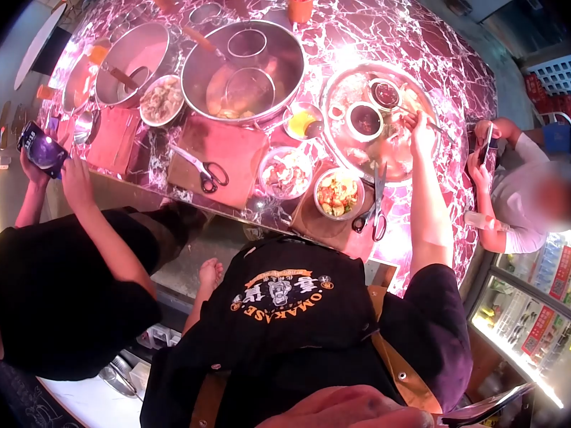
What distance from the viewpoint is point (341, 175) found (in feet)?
1.869

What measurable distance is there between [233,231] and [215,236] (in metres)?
0.158

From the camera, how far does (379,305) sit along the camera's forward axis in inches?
9.90

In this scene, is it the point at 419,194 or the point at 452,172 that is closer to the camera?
the point at 419,194

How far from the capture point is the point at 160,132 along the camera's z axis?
2.031 feet

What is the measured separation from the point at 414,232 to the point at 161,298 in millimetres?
1708

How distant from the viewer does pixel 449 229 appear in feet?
1.175

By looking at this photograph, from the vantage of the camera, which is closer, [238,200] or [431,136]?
[431,136]

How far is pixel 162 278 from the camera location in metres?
1.520

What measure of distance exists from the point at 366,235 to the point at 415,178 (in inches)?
10.03

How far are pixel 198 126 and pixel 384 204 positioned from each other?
0.628 m

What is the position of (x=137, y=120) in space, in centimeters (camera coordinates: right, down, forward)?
(-51.8, -33.0, 58.3)

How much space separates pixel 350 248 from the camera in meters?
0.655

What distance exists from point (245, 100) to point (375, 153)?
18.87 inches

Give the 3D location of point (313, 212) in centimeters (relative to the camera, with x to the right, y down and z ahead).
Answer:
(8.1, -0.3, 64.6)

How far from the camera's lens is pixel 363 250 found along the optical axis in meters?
0.652

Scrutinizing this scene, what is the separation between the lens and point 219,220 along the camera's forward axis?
1481 mm

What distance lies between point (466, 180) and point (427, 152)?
405 mm

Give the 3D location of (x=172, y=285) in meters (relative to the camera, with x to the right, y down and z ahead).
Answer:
(-0.898, 0.561, 1.512)

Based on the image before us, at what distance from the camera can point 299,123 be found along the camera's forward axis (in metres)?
0.598

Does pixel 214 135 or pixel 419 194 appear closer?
pixel 419 194
